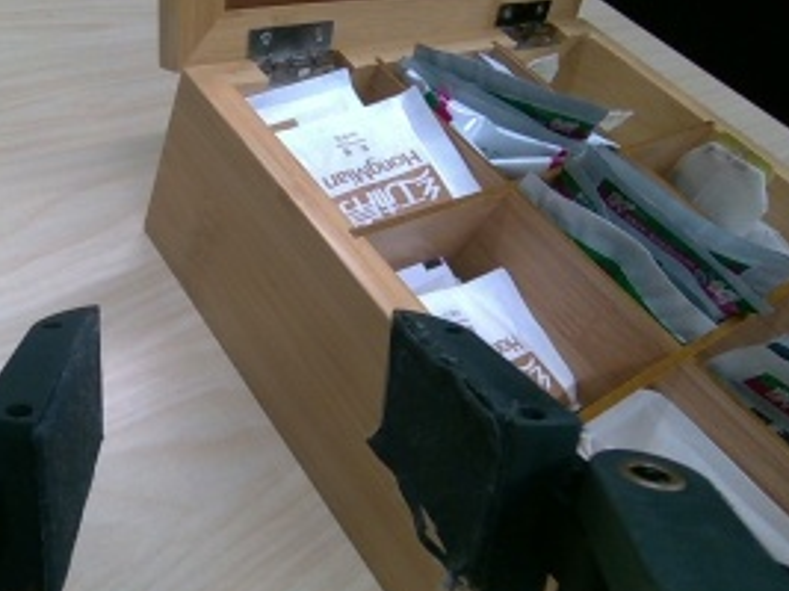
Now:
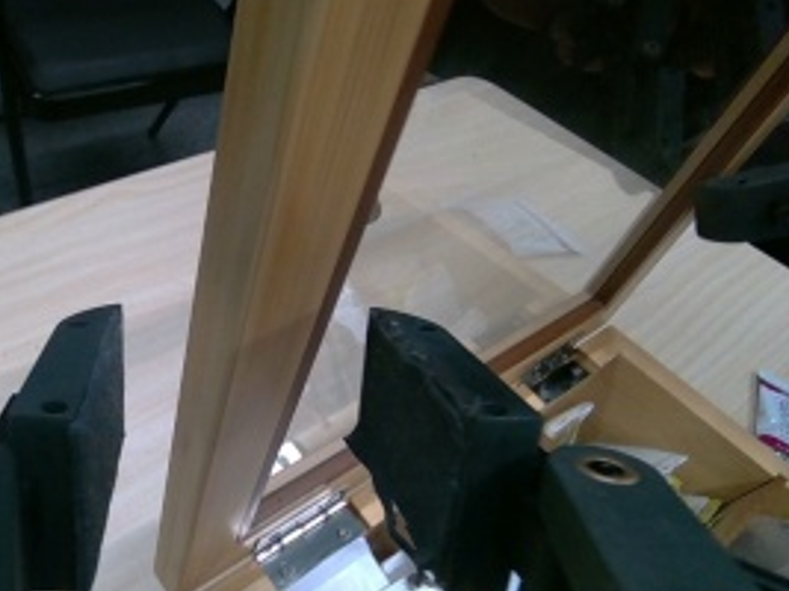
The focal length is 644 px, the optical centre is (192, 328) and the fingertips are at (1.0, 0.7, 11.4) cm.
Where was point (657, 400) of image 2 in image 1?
[620, 72]
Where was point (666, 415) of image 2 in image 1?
[624, 82]
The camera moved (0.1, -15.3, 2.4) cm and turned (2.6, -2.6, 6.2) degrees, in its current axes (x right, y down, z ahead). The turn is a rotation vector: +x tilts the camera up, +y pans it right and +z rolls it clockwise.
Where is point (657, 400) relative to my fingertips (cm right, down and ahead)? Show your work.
In image 1: (620, 72)
Lens distortion: small
With the camera's turn undone = (620, 72) rotated by (-2.6, 2.6, -6.2) degrees = (625, 52)
Shift in y = 52 - 400 = -348 px
Pixels from centre = 52 - 328 = -276 px
Depth = (focal length · move down - pixels from centre · move ahead) / shift = (644 · (-15.3) - (-276) · 2.4) / (-348) = (-9853.2 - (-662.4)) / (-348) = -9190.8 / (-348) = 26.4 cm
Right of the camera ≈ 19.3 cm
Down from the camera ≈ 3.0 cm
From the fingertips = (right, down, depth) - fingertips = (19.3, 3.0, 26.4) - (1.0, 0.7, 11.4) = (18.3, 2.3, 15.0) cm
Would the fingertips close on that exact spot? no
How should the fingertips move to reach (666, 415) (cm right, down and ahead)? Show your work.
In image 1: (624, 82)
Lens distortion: small
With the camera's turn undone = (624, 82) rotated by (-2.6, 2.6, -6.2) degrees = (631, 61)
Shift in y = 61 - 415 = -354 px
Pixels from centre = 61 - 328 = -267 px
Depth = (focal length · move down - pixels from centre · move ahead) / shift = (644 · (-15.3) - (-267) · 2.4) / (-354) = (-9853.2 - (-640.8)) / (-354) = -9212.4 / (-354) = 26.0 cm
Right of the camera ≈ 19.4 cm
Down from the camera ≈ 3.5 cm
From the fingertips = (right, down, depth) - fingertips = (19.4, 3.5, 26.0) - (1.0, 0.7, 11.4) = (18.4, 2.8, 14.6) cm
Would the fingertips close on that exact spot? no
